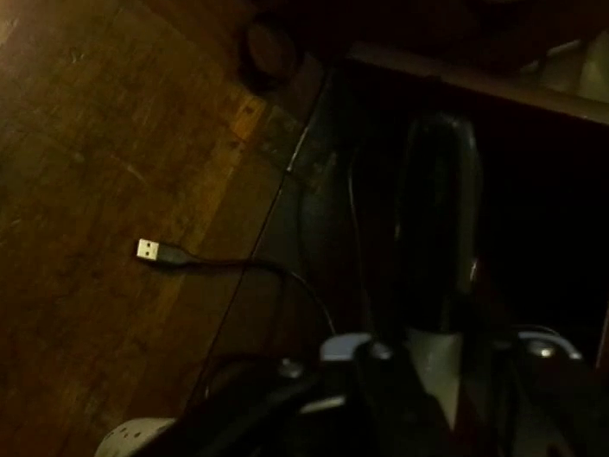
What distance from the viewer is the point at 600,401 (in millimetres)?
102

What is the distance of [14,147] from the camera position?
0.364m

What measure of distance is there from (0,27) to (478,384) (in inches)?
13.52

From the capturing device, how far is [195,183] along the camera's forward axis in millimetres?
430

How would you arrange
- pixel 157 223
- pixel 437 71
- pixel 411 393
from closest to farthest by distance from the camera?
pixel 411 393, pixel 157 223, pixel 437 71

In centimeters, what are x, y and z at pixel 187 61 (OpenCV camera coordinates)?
(-7.9, -11.3, 43.6)

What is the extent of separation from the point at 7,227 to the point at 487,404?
0.305 metres

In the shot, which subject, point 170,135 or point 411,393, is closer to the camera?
point 411,393

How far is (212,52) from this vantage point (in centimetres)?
44.9

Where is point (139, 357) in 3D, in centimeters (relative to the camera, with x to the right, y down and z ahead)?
(-10.3, 8.0, 39.5)

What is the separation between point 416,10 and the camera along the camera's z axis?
1.113 metres

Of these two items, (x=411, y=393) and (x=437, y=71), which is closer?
(x=411, y=393)

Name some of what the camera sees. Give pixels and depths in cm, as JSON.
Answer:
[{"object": "round-capped marker", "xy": [436, 227], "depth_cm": 15.2}]

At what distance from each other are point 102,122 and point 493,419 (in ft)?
1.079

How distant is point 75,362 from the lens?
37.1cm

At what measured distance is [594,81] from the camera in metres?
1.003

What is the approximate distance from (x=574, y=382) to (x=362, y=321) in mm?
403

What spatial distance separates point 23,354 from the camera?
0.355 m
